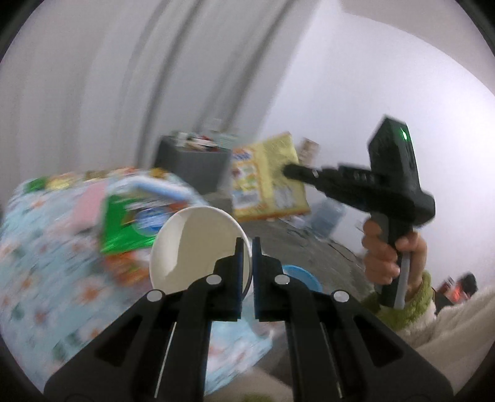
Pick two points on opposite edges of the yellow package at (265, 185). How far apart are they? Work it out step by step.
Real size ≈ 9.8 cm
Opposite edges: (256, 142), (273, 218)
Size in pixels = sqrt((273 - 256)^2 + (218 - 142)^2) = 78 px
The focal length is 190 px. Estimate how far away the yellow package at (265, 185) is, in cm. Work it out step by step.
Distance = focal length * real size / size in pixels = 190 * 9.8 / 78 = 23.9 cm
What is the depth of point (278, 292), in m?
0.074
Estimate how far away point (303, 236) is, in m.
1.723
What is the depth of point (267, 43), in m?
1.409
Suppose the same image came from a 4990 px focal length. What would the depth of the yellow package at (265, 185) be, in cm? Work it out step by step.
Distance = focal length * real size / size in pixels = 4990 * 9.8 / 78 = 626.9 cm
